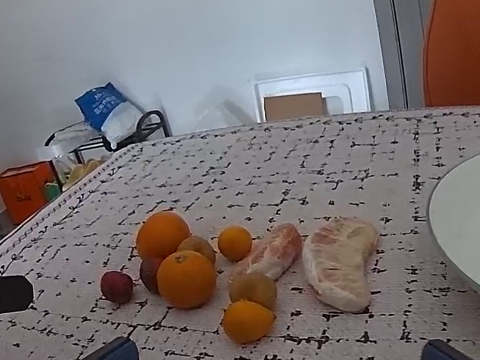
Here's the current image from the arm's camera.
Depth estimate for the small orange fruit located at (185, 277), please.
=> ~27.5 cm
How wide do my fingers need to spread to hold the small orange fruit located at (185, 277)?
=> ~3.8 cm
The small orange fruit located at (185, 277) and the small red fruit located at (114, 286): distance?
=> ~6.3 cm
